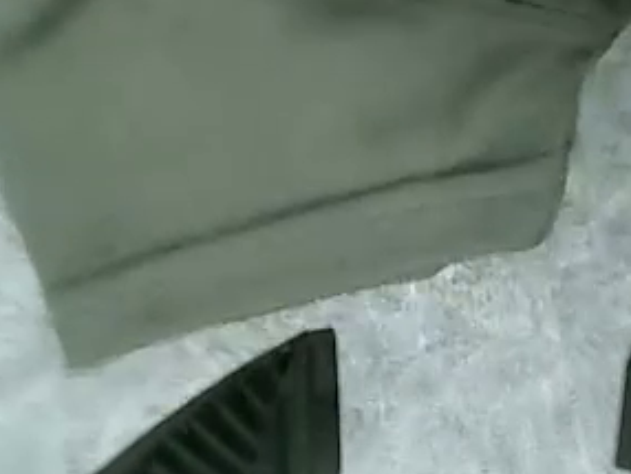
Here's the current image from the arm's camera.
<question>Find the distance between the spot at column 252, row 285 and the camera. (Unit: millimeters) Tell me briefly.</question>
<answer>216 millimetres, roughly.</answer>
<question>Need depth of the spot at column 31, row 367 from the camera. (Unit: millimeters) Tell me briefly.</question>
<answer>Approximately 235 millimetres.</answer>
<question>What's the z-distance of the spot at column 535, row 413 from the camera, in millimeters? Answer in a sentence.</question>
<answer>It's roughly 220 millimetres from the lens.</answer>
